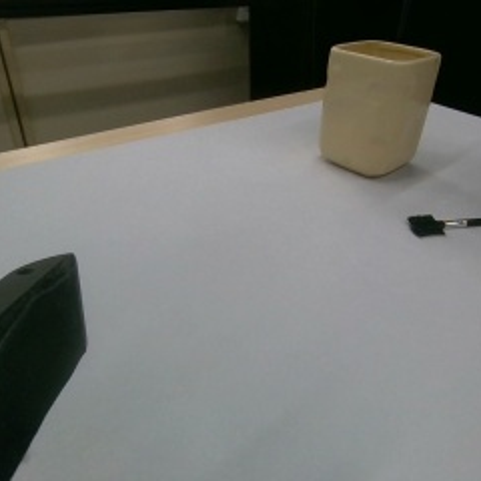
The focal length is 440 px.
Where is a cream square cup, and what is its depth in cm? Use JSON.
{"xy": [379, 105], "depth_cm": 38.3}
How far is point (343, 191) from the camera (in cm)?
40.2
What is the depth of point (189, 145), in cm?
47.6
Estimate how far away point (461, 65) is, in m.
0.977
